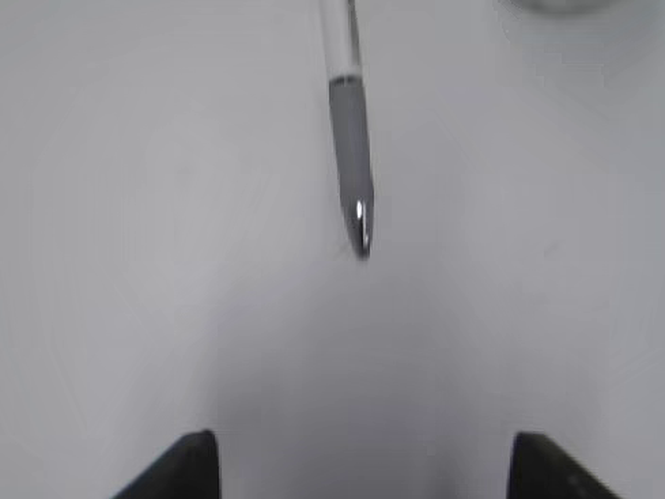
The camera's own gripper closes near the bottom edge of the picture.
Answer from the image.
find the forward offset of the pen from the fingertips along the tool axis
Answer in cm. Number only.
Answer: 11.8
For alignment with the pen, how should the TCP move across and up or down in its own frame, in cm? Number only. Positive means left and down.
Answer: [+0.3, -5.2]
